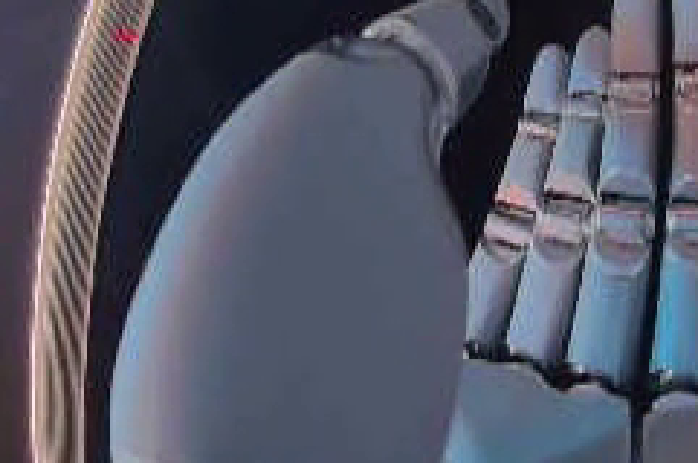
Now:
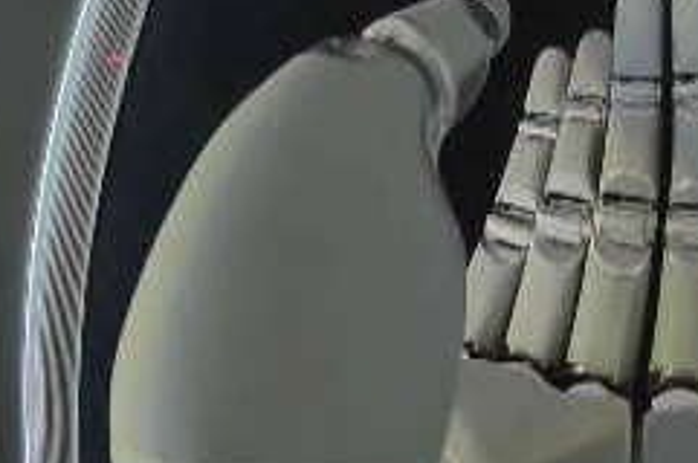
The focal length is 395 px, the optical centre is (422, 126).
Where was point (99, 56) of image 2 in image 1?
[111, 33]
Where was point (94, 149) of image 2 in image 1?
[103, 128]
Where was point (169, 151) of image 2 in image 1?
[180, 127]
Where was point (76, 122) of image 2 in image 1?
[88, 98]
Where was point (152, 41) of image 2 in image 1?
[164, 19]
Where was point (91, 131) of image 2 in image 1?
[102, 107]
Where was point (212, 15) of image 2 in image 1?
out of view
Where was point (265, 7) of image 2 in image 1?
out of view
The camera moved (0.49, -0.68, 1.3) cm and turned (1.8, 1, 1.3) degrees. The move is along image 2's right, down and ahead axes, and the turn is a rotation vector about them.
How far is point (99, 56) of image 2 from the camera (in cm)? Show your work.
In image 1: (111, 33)
Lens distortion: too large to triangulate
Depth by eye ≈ 108.4 cm
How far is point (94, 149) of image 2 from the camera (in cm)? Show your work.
In image 1: (103, 128)
Lens distortion: too large to triangulate
Depth by eye ≈ 106.6 cm
